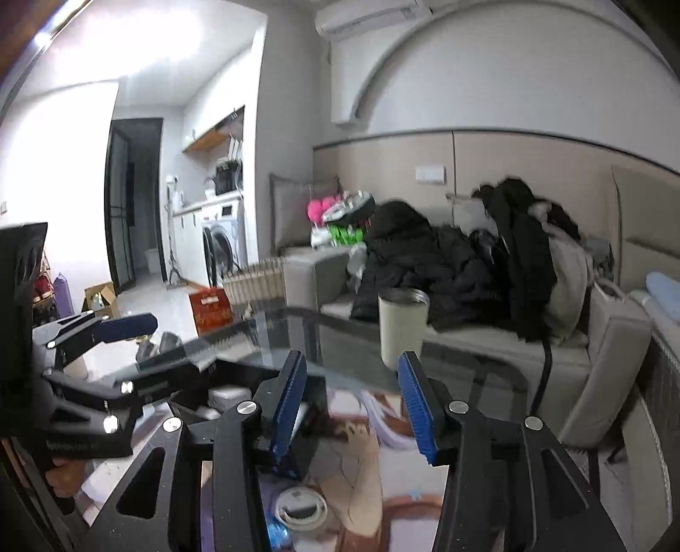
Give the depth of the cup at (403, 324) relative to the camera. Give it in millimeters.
around 412 mm
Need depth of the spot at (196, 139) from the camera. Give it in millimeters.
around 2088 mm
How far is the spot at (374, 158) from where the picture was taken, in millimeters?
around 1493 mm
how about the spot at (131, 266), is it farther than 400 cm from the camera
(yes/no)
no
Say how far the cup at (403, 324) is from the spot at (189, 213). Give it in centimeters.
around 263.5 cm
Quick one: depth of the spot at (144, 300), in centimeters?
around 211.2 cm
